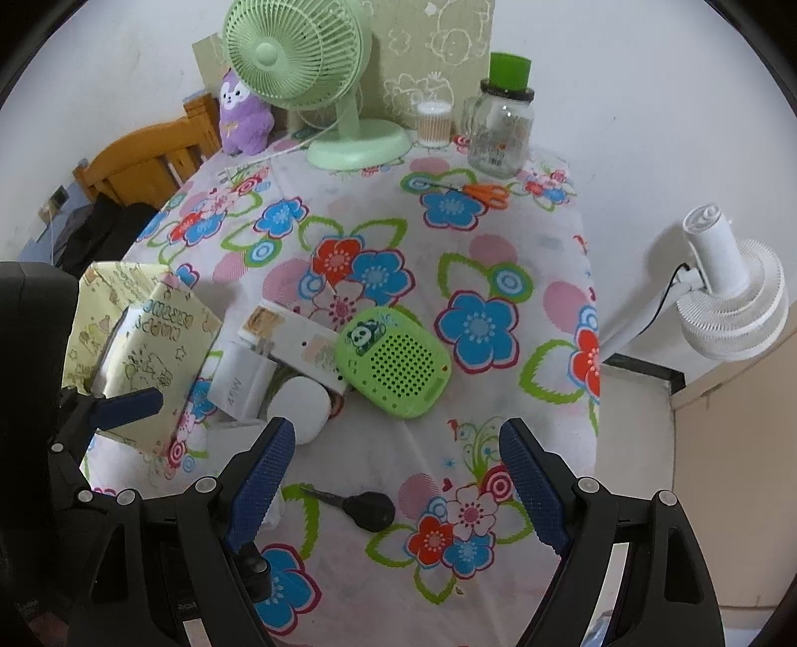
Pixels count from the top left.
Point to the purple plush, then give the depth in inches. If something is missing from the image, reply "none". (242, 112), 15.5 inches
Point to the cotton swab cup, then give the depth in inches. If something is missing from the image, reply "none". (432, 122), 15.3 inches
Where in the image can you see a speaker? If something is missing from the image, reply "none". (394, 361)
